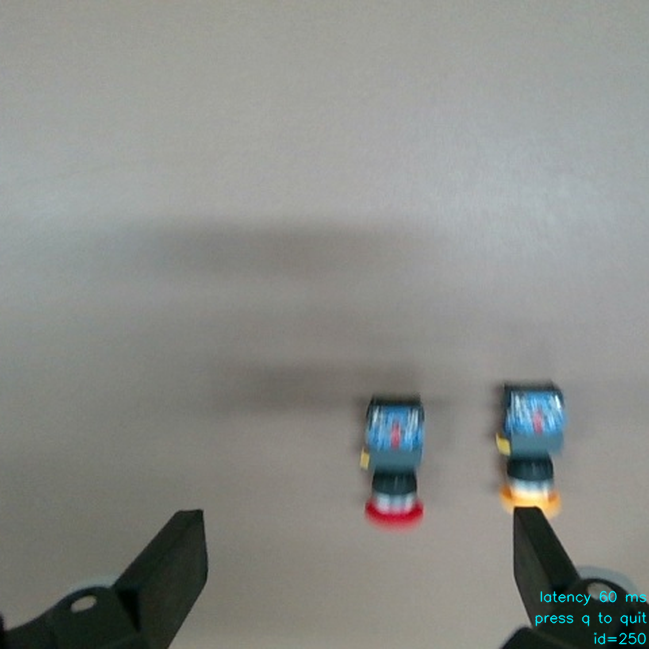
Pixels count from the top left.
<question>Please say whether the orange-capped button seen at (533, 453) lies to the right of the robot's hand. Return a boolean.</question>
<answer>true</answer>
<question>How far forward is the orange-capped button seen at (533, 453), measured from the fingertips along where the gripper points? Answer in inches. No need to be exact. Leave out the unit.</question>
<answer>6</answer>
